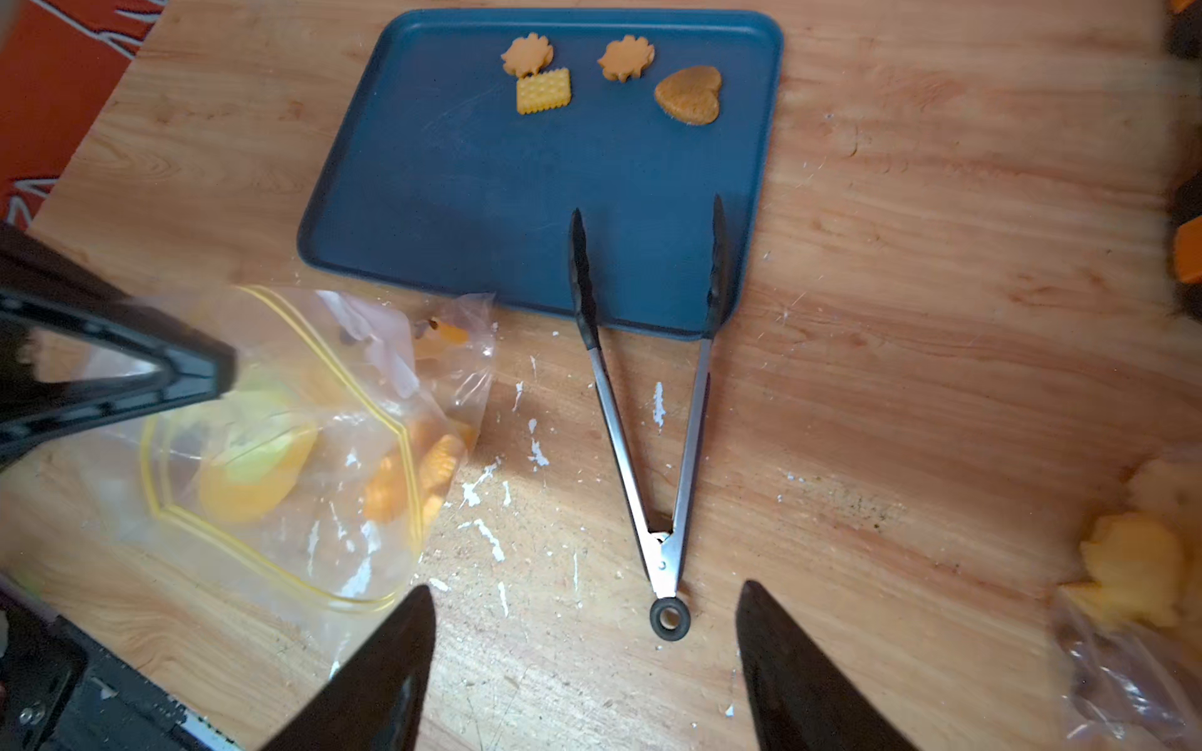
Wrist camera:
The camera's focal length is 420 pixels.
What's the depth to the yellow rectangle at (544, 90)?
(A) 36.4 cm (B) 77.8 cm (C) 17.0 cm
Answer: A
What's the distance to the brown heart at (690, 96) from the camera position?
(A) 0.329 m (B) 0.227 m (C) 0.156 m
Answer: A
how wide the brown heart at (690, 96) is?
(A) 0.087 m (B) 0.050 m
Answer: B
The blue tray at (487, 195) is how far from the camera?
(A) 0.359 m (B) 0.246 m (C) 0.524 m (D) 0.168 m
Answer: A
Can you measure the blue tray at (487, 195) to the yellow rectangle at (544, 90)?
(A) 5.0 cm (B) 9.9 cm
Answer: B
